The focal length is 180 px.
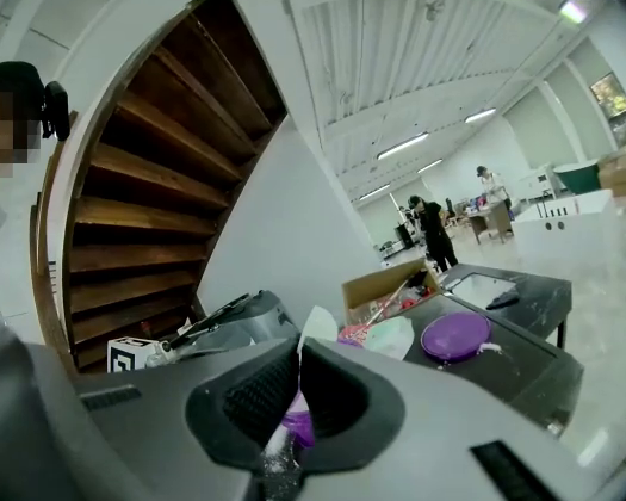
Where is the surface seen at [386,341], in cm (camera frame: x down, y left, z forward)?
(21.4, -17.6, 38.5)

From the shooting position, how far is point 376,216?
15.128 feet

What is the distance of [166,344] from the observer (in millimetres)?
235

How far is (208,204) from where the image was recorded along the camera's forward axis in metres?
1.322

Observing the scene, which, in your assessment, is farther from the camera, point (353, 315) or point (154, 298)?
point (154, 298)

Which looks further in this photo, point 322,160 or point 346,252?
point 322,160

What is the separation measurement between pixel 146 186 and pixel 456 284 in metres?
1.852

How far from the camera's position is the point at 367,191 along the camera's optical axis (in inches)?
168.74

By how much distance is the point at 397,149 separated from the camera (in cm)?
290.1

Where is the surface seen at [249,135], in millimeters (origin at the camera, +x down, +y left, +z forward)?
(-1049, 559, 1403)

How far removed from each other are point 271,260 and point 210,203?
724 millimetres

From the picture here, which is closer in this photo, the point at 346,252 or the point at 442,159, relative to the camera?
the point at 346,252

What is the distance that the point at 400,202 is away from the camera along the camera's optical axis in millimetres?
4608

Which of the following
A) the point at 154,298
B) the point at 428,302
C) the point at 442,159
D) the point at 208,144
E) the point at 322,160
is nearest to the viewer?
the point at 428,302

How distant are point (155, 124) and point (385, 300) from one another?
63.32 inches

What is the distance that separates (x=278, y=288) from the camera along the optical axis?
5.257 ft

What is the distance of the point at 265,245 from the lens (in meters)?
1.587

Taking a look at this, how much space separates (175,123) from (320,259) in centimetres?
144.8

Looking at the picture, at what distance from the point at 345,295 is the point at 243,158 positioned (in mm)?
1432

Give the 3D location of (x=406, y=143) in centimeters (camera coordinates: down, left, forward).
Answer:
(-193.9, -172.8, 284.1)

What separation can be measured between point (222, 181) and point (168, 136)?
0.683 m

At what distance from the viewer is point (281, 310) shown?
131.0 cm

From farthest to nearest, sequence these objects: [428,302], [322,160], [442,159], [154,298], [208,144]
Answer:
1. [442,159]
2. [322,160]
3. [154,298]
4. [208,144]
5. [428,302]
